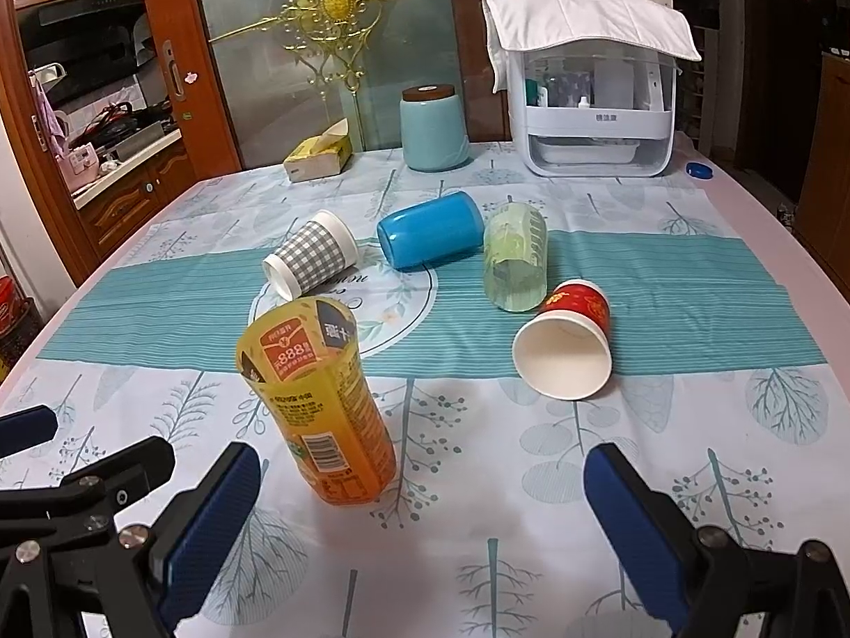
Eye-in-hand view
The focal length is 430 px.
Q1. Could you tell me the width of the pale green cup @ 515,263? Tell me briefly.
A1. It measures about 5.9 cm.

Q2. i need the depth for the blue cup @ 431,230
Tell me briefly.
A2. 43.2 cm or so.

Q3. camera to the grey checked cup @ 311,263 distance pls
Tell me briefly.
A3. 42.1 cm, roughly.

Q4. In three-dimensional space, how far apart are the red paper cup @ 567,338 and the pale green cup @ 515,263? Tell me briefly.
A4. Looks like 9.1 cm.

